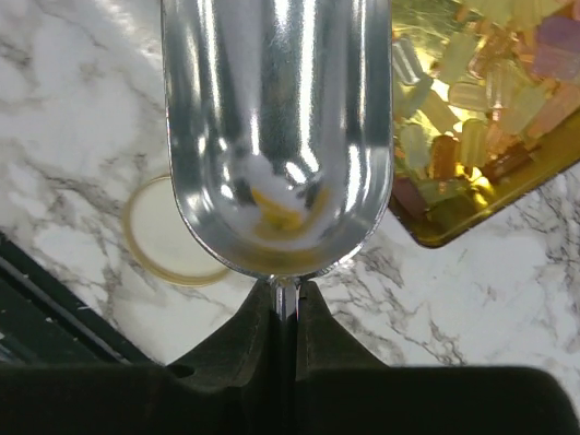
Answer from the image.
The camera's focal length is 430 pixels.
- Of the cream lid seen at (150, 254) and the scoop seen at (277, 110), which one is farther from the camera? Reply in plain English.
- Checking the scoop seen at (277, 110) against the cream lid seen at (150, 254), the farther from the camera turns out to be the cream lid.
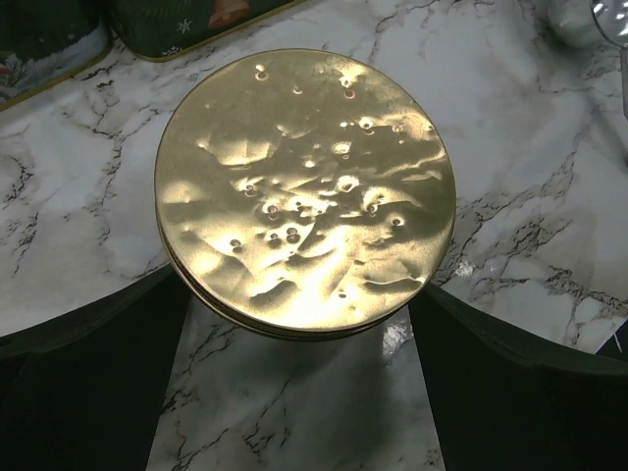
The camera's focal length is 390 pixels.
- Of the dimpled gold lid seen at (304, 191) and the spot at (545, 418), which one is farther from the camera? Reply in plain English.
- Checking the spot at (545, 418) against the dimpled gold lid seen at (304, 191), the farther from the camera turns out to be the dimpled gold lid seen at (304, 191).
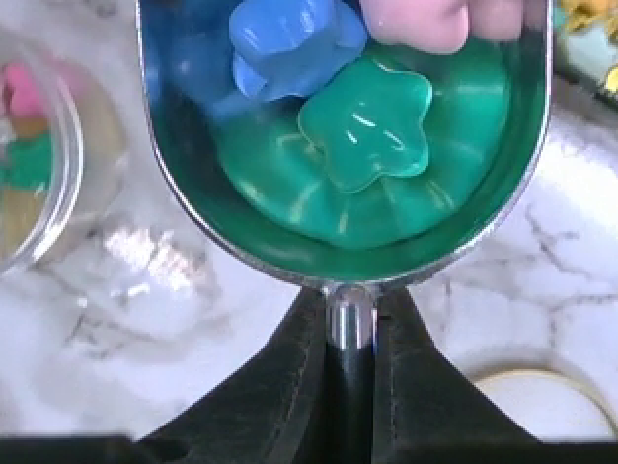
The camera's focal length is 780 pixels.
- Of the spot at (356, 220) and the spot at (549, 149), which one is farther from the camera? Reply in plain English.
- Checking the spot at (549, 149) against the spot at (356, 220), the farther from the camera turns out to be the spot at (549, 149).
